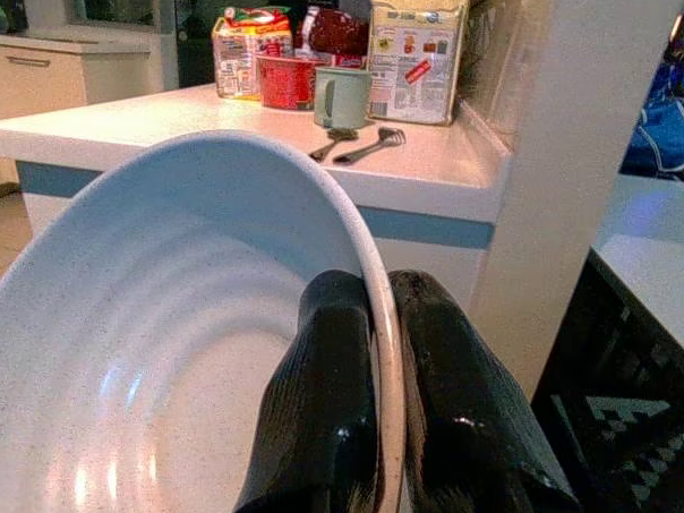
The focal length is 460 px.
If I'm looking through this camera, how far away is the point at <130, 421>?
=> Around 15.3 centimeters
If I'm looking through this camera, how far away is the point at <266, 66>?
=> Around 78.3 centimeters
If I'm looking through this camera, how far away is the point at <510, 292>?
=> Around 47.1 centimeters
